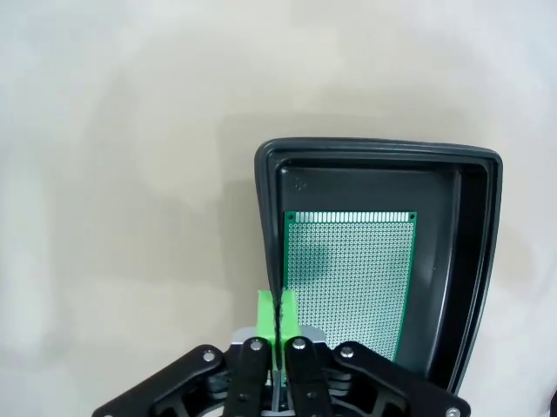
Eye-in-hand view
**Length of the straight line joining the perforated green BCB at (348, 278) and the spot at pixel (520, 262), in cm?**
15.9

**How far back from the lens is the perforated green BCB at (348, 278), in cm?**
16.8

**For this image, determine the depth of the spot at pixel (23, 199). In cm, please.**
15.6

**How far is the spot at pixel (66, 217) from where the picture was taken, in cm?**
16.2

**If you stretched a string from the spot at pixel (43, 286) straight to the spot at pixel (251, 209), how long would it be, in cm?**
15.3

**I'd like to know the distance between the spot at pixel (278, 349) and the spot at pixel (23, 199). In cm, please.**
18.1

